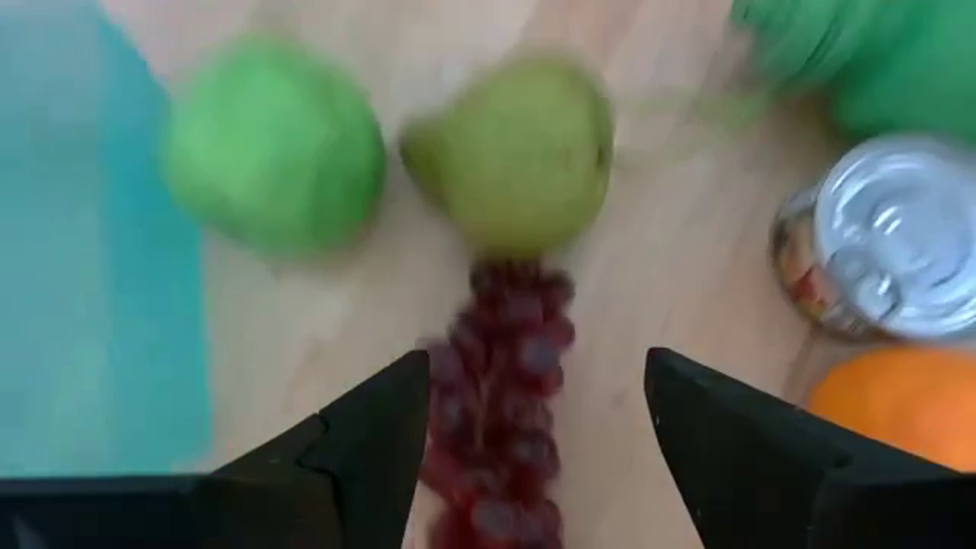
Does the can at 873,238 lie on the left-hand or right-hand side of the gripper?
From what I can see, right.
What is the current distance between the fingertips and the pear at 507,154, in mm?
That's about 78 millimeters.
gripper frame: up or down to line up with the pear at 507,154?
You'd move up.
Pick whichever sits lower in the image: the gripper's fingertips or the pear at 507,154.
In the image, the gripper's fingertips appear lower than the pear at 507,154.
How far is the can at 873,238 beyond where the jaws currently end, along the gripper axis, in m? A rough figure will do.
The can at 873,238: 0.10 meters.
